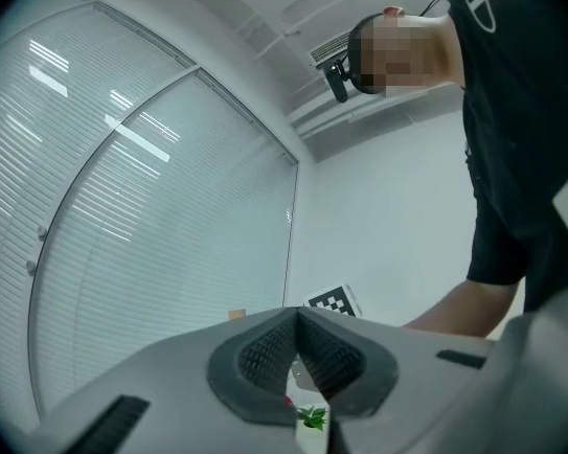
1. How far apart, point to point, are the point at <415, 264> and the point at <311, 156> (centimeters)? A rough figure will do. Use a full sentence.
From the point at <415, 264> to the point at <311, 156> it is 138cm.
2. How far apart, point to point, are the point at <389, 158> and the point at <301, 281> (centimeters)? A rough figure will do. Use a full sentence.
From the point at <389, 158> to the point at <301, 281> it is 119cm.
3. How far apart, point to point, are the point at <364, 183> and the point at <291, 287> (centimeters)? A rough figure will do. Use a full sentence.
From the point at <364, 183> to the point at <291, 287> it is 96cm.
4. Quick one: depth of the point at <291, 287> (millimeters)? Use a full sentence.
From the lens, the point at <291, 287> is about 945mm away.
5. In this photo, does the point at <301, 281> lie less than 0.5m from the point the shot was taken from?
No.
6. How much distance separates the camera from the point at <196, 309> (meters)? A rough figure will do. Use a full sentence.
In camera coordinates, the point at <196, 309> has a depth of 0.54m.
